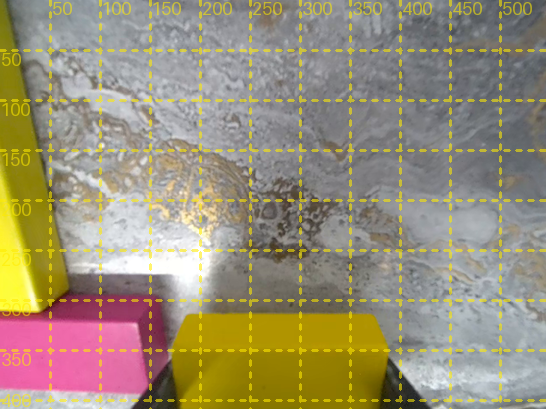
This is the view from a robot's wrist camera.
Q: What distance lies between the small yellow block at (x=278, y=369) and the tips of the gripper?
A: 15mm.
